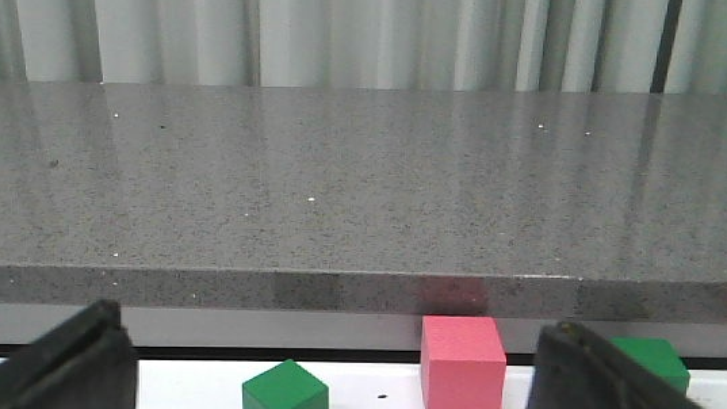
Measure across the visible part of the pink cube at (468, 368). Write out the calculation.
Physical size ≈ 6.5 cm
Endpoints: (421, 368), (505, 368)
Size in the image = 505 − 421 = 84 px
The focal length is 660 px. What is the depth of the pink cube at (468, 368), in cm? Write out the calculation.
Depth = focal length × physical size / size in the image = 660 × 6.5 / 84 = 51.1 cm
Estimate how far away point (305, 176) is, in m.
0.766
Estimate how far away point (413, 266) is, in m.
0.576
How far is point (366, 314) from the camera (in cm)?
59.0
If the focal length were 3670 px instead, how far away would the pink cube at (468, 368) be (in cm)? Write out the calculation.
Depth = focal length × physical size / size in the image = 3670 × 6.5 / 84 = 284.0 cm
